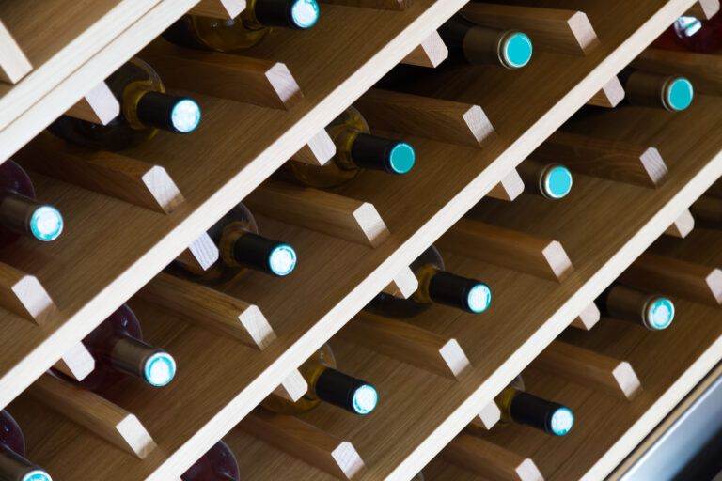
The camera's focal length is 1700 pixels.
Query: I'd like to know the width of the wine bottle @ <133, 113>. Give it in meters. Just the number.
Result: 0.08
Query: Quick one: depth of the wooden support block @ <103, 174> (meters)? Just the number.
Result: 1.66
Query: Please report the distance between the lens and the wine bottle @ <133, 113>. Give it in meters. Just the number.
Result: 1.71
